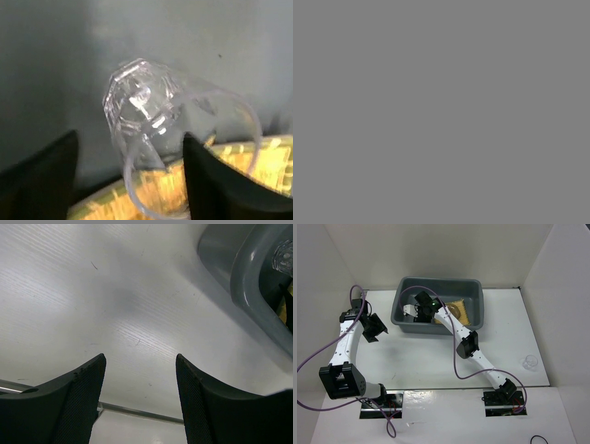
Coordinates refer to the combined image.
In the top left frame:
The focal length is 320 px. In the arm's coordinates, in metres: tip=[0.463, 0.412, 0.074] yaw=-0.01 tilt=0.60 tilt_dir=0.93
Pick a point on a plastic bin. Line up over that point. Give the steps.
Plastic bin: pixel (240, 1)
Going straight down, the gripper lands at: (102, 99)
Error right in the picture ≈ 0.090 m
Error up in the picture ≈ 0.054 m
Picture right, in the arm's axes = (cos(yaw), sin(yaw)) = (cos(-0.01), sin(-0.01)) = (1.000, -0.010)
Picture up, in the arm's axes = (-sin(yaw), cos(yaw)) = (0.010, 1.000)
Move = error right × picture right + error up × picture up = 0.090 × (1.000, -0.010) + 0.054 × (0.010, 1.000) = (0.091, 0.053) m
New position = tip + move = (0.463, 0.412) + (0.091, 0.053) = (0.554, 0.465) m
Distance to move = √(0.091² + 0.053²) = 0.105 m
Lined up before the move (within 0.02 m)? 0.105 ≥ 0.02, so no
